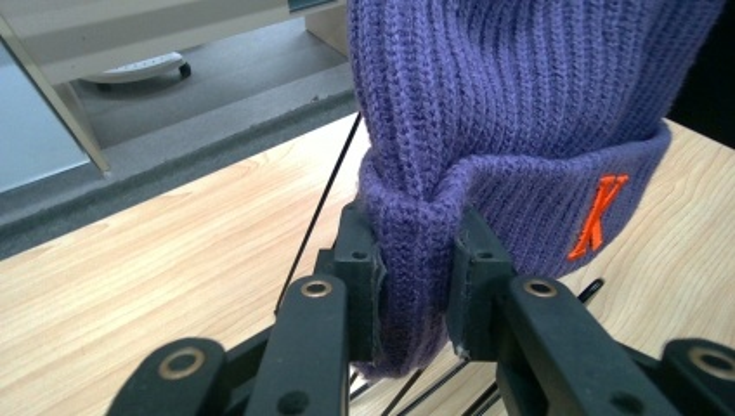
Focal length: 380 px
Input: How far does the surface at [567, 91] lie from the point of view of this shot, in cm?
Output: 9.7 centimeters
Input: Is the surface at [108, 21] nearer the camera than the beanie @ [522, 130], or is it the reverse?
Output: the beanie @ [522, 130]
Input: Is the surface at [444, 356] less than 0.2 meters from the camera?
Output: nope
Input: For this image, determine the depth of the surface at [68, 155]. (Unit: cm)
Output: 115.9 centimeters
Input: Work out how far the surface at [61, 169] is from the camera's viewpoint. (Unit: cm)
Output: 117.1 centimeters
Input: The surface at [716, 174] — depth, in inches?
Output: 17.7 inches
